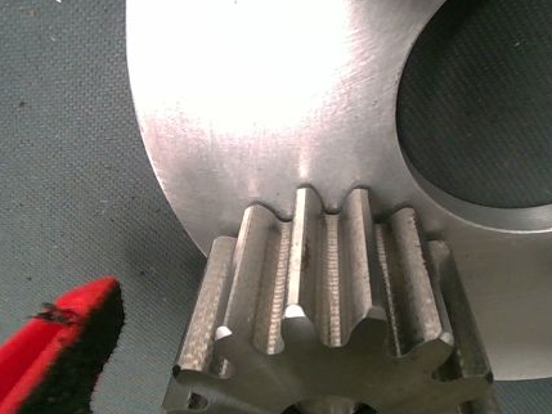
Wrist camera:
excess range of the spot at (45, 153) relative to the larger gear at (333, 355): 29 millimeters
the plate at (272, 53) observed depth: 74 millimeters
the spot at (79, 410) camera depth: 85 millimeters
depth reading for the spot at (321, 14): 70 millimeters
